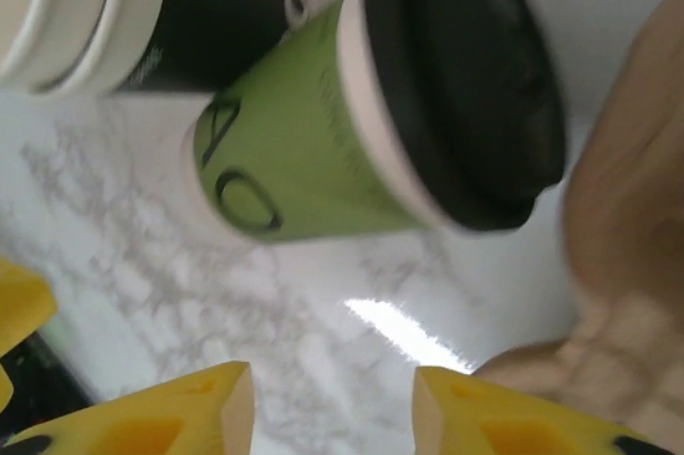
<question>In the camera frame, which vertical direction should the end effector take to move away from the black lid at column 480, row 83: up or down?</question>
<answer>down</answer>
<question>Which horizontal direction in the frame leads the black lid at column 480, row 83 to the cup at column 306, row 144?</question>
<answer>left</answer>
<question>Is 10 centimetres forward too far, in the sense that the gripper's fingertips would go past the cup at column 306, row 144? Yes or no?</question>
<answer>yes</answer>
